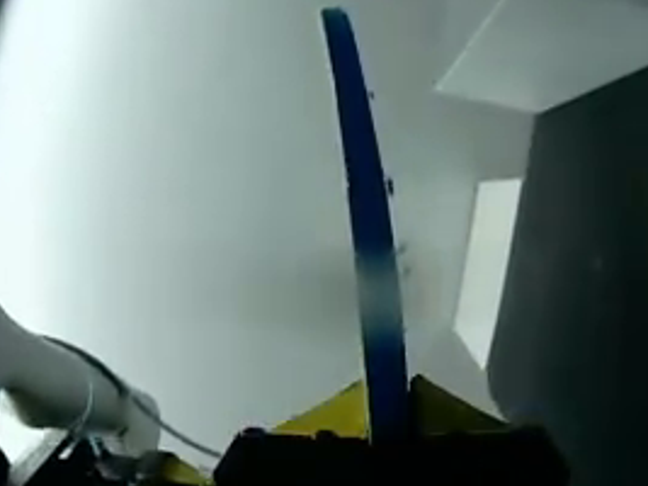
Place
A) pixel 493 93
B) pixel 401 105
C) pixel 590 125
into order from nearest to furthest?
pixel 590 125 < pixel 493 93 < pixel 401 105

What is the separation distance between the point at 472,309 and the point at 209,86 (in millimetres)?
1008

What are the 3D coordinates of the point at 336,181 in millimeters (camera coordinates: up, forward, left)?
(182, 1506, -34)

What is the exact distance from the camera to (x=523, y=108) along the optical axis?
58.5 cm

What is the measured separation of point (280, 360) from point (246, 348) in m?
0.111

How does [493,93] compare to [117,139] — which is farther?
[117,139]

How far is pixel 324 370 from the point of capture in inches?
61.29

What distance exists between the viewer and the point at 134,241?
1.547 m

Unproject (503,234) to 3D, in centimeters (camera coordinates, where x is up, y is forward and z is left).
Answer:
(1.7, 116.3, -42.2)

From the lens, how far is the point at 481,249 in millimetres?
1341

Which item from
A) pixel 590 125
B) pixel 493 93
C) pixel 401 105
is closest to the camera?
pixel 590 125

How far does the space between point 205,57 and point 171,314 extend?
0.798 meters

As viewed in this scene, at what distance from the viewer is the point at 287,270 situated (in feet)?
5.017

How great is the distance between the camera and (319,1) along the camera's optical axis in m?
1.437

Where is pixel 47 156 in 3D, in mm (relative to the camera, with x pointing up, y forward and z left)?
(266, 1538, 942)

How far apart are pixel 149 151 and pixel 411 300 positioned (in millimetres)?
927

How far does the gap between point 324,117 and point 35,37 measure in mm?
1096

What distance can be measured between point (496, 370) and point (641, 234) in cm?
35.2

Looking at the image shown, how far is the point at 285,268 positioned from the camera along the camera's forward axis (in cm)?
152.9

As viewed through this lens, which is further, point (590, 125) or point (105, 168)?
point (105, 168)

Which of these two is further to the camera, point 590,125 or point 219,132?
point 219,132

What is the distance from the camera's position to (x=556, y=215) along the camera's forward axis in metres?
0.502

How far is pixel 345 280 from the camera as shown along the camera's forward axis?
1525 millimetres
